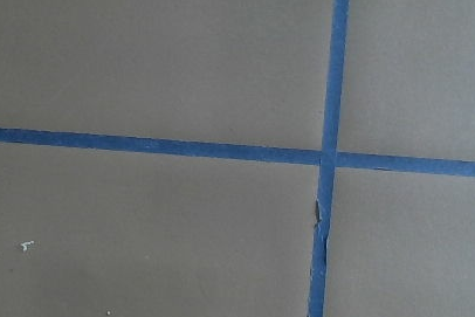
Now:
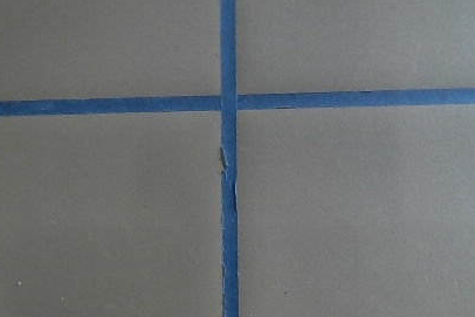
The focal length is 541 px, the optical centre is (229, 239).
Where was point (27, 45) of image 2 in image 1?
[138, 83]
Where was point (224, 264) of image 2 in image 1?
[309, 315]
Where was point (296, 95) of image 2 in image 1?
[394, 158]
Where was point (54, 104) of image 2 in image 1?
[159, 143]
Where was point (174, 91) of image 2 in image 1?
[277, 143]
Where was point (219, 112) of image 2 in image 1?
[318, 167]
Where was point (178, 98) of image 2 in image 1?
[279, 150]
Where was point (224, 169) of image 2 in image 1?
[317, 222]
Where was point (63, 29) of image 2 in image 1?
[175, 72]
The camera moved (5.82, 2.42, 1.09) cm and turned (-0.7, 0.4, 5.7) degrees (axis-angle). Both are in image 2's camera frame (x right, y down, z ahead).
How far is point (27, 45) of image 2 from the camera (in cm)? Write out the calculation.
Same point in image 1: (138, 83)
Lens distortion: small
Corrected for the turn = (138, 83) rotated by (0.7, -0.4, -5.7) degrees = (118, 86)
Parallax in x = 118 - 27 = 91 px
Pixels from centre = 118 - 229 = -111 px
Depth = (focal length · move right - pixels from centre · move ahead) / parallax = (541 · 5.82 - (-111) · 1.09) / 91 = (3148.62 - (-120.99)) / 91 = 3269.61 / 91 = 35.9 cm
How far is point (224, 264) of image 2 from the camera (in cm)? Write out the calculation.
Same point in image 1: (309, 315)
Lens distortion: small
Corrected for the turn = (309, 315) rotated by (0.7, -0.4, -5.7) degrees = (312, 300)
Parallax in x = 312 - 224 = 88 px
Pixels from centre = 312 - 229 = 83 px
Depth = (focal length · move right - pixels from centre · move ahead) / parallax = (541 · 5.82 - 83 · 1.09) / 88 = (3148.62 - 90.47) / 88 = 3058.15 / 88 = 34.8 cm
